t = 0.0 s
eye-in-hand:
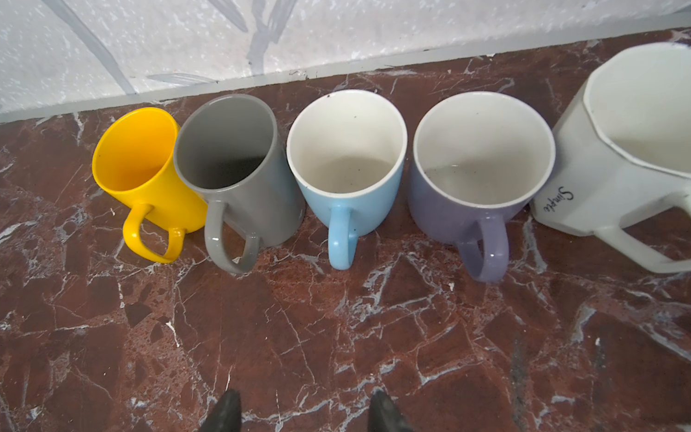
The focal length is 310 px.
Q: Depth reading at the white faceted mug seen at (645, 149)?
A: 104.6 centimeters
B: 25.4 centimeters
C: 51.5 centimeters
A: B
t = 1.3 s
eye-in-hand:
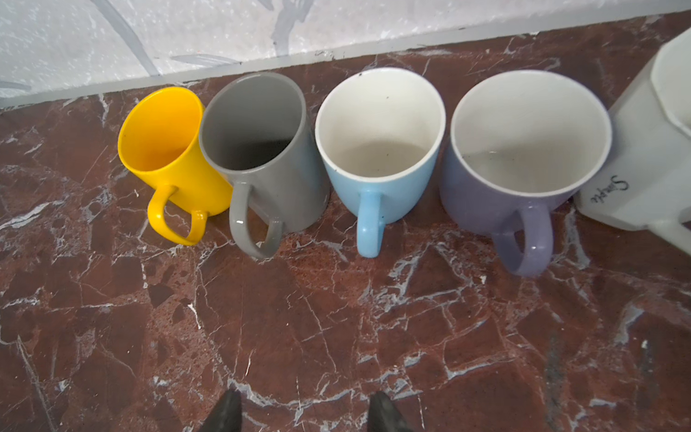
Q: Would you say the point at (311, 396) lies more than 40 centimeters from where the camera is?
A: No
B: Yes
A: A
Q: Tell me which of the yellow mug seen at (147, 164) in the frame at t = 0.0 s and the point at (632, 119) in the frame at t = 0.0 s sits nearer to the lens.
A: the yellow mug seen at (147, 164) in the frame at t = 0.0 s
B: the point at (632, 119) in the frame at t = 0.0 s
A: B
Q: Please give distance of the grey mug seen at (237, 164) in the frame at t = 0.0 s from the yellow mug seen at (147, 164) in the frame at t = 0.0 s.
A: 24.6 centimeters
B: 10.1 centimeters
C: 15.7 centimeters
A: B
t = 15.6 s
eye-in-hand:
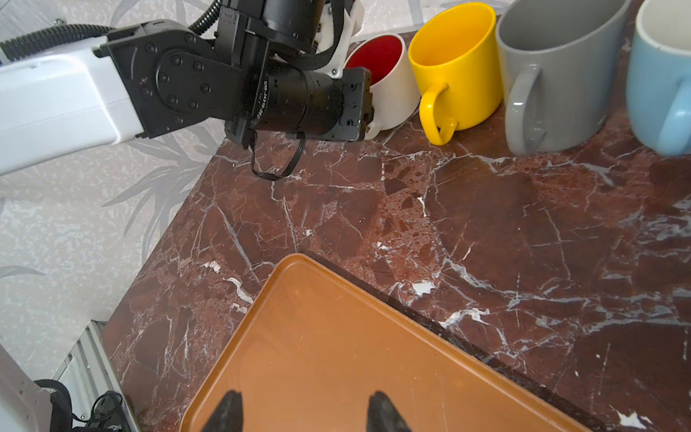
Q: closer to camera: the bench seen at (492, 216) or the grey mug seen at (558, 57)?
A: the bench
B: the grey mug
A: B
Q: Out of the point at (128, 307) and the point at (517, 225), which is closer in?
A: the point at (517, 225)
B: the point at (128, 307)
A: A
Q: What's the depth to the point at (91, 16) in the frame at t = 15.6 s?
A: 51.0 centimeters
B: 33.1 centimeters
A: A
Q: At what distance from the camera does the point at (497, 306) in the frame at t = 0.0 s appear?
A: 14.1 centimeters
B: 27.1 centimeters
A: B
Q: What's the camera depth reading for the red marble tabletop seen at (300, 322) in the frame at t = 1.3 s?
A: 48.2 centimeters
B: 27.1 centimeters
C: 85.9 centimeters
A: B
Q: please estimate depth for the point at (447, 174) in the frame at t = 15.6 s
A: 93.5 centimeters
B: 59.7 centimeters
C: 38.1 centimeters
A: C
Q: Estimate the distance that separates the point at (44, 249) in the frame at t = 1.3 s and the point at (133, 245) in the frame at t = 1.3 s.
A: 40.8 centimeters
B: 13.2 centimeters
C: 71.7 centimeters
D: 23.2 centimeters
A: B
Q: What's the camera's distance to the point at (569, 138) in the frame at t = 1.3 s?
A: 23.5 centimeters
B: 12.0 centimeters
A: A
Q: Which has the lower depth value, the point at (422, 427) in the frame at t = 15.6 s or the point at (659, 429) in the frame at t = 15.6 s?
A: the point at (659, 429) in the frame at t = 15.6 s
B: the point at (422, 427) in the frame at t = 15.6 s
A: A
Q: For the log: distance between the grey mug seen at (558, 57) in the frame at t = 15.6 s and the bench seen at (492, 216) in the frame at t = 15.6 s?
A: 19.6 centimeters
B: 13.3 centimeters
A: B
